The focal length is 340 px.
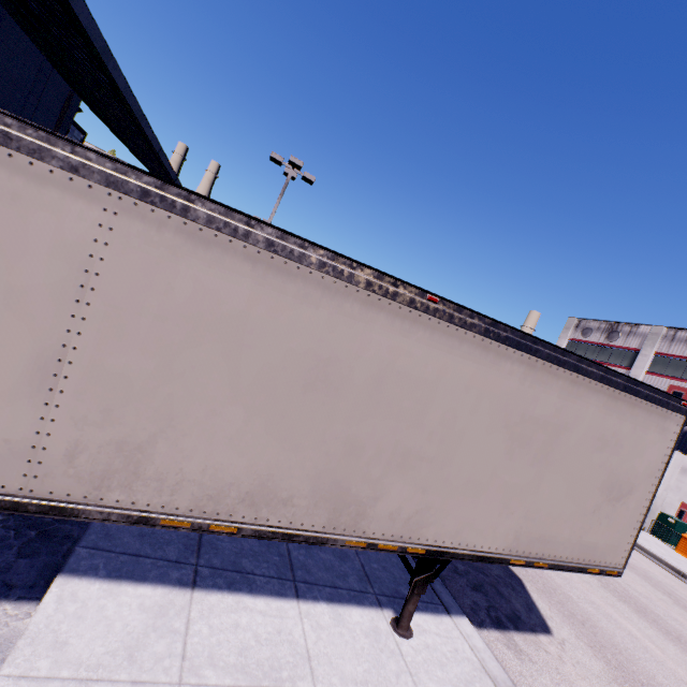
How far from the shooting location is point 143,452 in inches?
115

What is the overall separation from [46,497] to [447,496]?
12.6ft

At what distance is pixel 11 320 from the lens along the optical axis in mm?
2514

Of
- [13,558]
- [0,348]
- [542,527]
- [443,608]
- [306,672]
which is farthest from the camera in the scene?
[443,608]

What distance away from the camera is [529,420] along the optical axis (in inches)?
165

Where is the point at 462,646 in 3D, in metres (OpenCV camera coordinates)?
(1.59, 4.06, 4.60)

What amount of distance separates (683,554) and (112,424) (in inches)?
1024

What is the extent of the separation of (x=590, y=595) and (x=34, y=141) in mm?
13009

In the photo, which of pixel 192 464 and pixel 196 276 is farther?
pixel 192 464

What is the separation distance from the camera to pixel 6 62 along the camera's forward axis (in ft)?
35.9

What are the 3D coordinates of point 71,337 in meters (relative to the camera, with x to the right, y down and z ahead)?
(-2.09, -0.05, 2.64)

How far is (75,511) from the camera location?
2.83 metres

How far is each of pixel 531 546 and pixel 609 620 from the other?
19.4 ft

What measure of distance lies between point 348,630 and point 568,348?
132ft

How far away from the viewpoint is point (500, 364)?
3922mm

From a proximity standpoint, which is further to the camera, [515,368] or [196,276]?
[515,368]

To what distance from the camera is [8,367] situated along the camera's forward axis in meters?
2.55

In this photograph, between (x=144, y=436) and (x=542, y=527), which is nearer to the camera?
(x=144, y=436)

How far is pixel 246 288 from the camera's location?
2.96 m

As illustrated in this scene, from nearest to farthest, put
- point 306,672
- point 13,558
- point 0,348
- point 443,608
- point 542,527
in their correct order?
point 0,348, point 306,672, point 13,558, point 542,527, point 443,608

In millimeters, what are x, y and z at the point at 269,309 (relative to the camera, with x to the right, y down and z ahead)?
(-654, -301, 3055)

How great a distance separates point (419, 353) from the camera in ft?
11.7

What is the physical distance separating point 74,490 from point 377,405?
2714 millimetres
